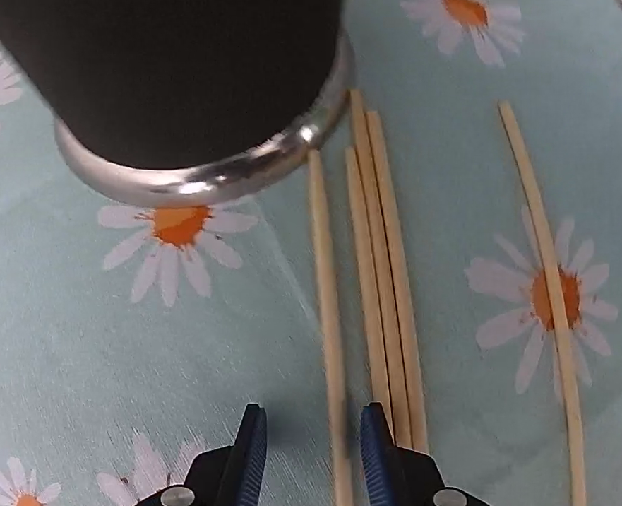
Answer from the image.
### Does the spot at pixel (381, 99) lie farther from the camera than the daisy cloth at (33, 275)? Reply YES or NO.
YES.

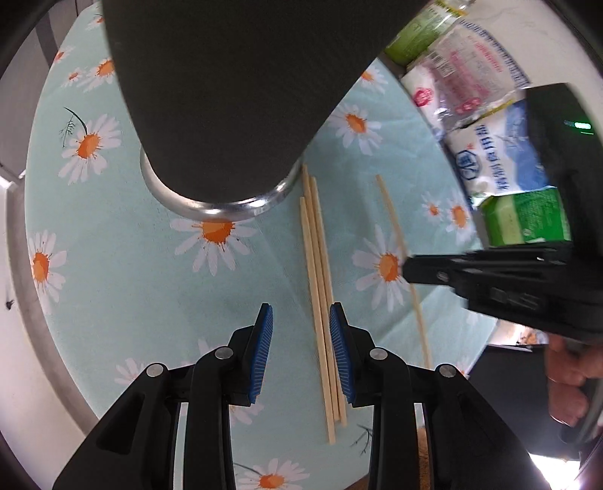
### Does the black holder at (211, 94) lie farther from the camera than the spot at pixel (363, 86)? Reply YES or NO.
NO.

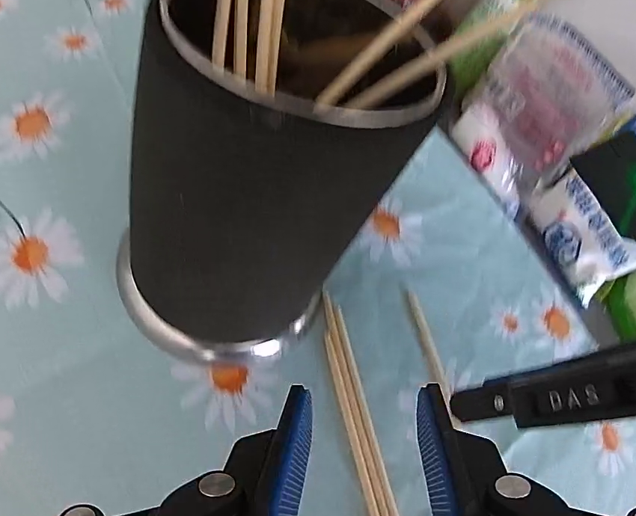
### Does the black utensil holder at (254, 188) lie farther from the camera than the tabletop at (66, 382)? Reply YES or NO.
NO.

